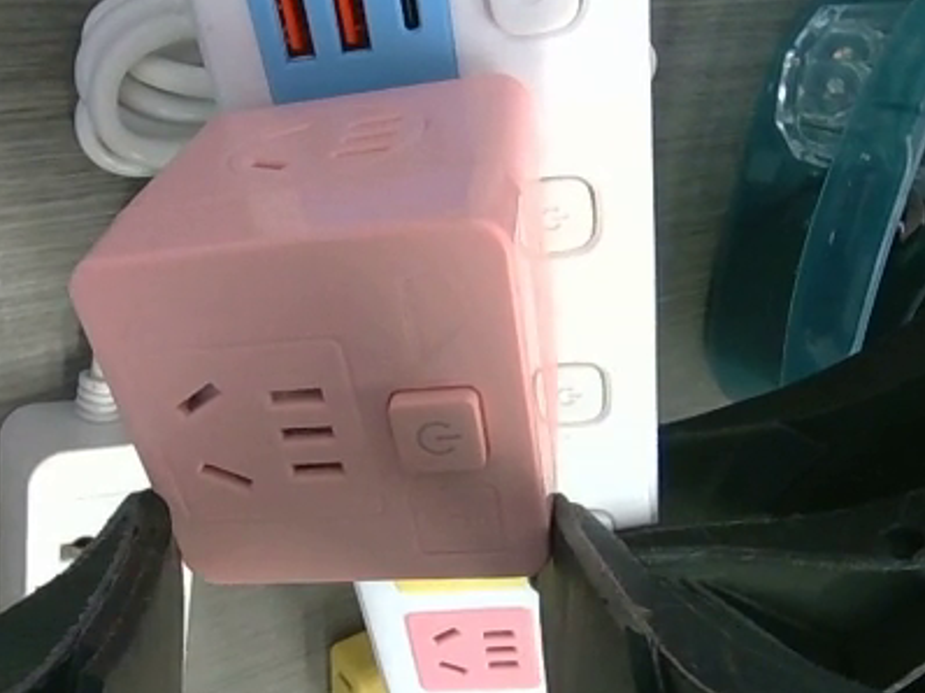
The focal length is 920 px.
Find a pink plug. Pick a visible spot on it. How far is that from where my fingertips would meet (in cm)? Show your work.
Where the fingertips would meet: at (372, 508), depth ≈ 14.9 cm
Pink plug: at (314, 310), depth ≈ 11.2 cm
Forward = object depth - fingertip depth = 11.2 - 14.9 = -3.7 cm
Right of the fingertips ≈ -0.6 cm
Down from the fingertips ≈ -2.9 cm
Total distance = sqrt(forward^2 + right^2 + down^2) = sqrt((-3.7)^2 + (-0.6)^2 + (-2.9)^2) = 4.7 cm
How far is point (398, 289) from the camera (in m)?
0.109
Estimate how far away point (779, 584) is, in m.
0.209
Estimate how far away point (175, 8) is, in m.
0.215
